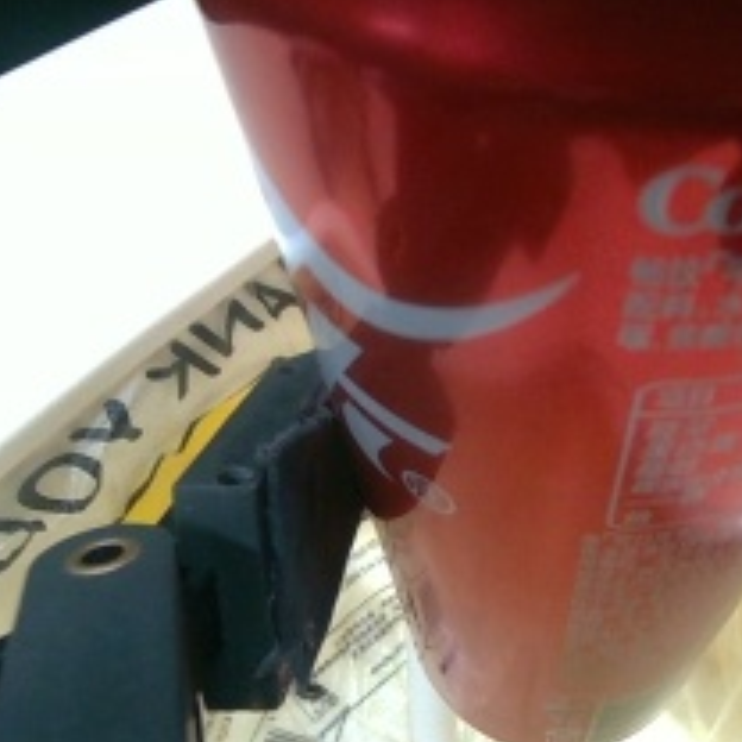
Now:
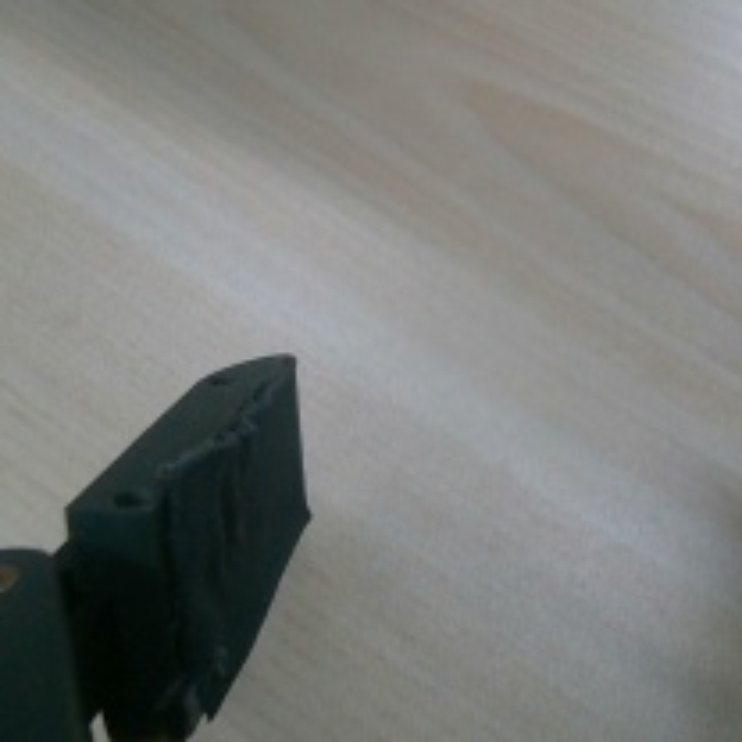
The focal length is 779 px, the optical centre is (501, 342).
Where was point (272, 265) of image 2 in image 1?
out of view
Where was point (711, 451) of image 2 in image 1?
out of view
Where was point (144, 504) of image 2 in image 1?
on the gripper
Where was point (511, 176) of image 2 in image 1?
out of view
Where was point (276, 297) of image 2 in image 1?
out of view
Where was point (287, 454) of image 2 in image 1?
on the gripper
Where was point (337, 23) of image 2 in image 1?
out of view
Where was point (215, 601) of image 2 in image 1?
on the gripper
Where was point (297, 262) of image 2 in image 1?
out of view
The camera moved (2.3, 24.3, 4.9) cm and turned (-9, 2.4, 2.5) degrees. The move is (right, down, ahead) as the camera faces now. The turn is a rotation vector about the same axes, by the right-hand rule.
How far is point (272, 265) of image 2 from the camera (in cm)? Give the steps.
Same point in image 1: out of view, so can't triangulate
Depth by eye ≈ 13.6 cm
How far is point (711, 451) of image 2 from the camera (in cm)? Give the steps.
Same point in image 1: out of view, so can't triangulate
Depth by eye ≈ 12.4 cm
